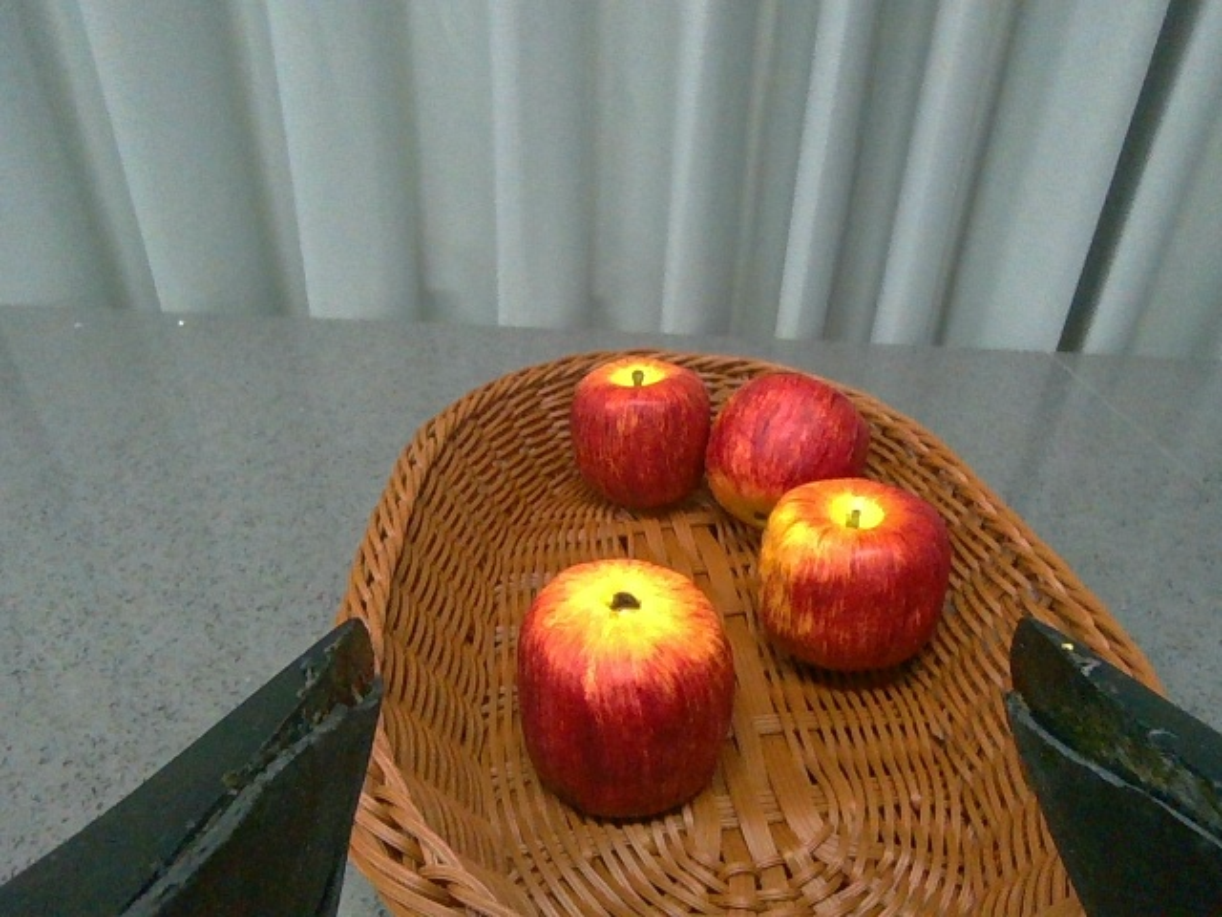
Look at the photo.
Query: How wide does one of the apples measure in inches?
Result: 2.5
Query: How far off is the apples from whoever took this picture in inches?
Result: 8.2
